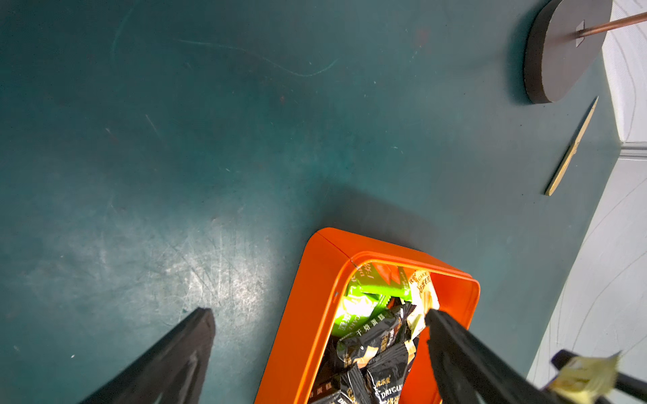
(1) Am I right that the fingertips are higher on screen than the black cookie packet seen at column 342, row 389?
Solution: Yes.
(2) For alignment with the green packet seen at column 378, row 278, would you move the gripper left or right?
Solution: For the green packet seen at column 378, row 278, it's right.
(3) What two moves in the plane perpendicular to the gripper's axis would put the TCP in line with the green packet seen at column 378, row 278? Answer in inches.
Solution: To center the green packet seen at column 378, row 278 on the tool axis, the gripper moves 1.8 inches right and 2.0 inches down.
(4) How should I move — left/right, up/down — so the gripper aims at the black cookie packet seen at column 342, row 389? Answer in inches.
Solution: 0.7 inches right and 4.5 inches down in the gripper's frame.
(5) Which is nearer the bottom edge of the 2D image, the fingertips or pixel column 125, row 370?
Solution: Pixel column 125, row 370 is nearer the bottom of the 2D image than the fingertips.
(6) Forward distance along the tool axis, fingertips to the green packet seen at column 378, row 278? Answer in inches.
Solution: Roughly 2.9 inches ahead of the tips.
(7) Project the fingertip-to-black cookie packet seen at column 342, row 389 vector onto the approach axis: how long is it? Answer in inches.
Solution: The black cookie packet seen at column 342, row 389 is 1.2 inches ahead.
